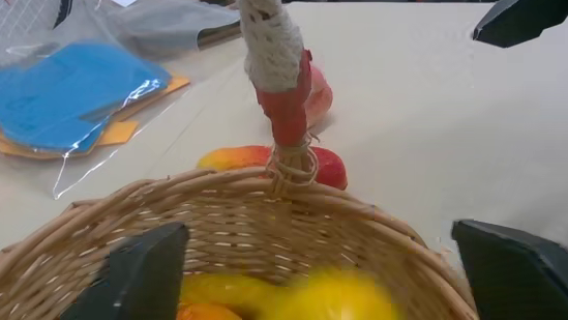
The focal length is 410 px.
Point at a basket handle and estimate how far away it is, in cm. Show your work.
Position in the image: (278, 59)
Opposite edges: (247, 74), (310, 59)
Span in the image = √((310 − 247)² + (74 − 59)²) = 65 px
Actual span ≈ 2.3 cm
Depth = focal length × actual span / span in the image = 410 × 2.3 / 65 = 14.5 cm
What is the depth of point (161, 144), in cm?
41.2
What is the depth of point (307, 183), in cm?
19.1
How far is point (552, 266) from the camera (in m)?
0.07
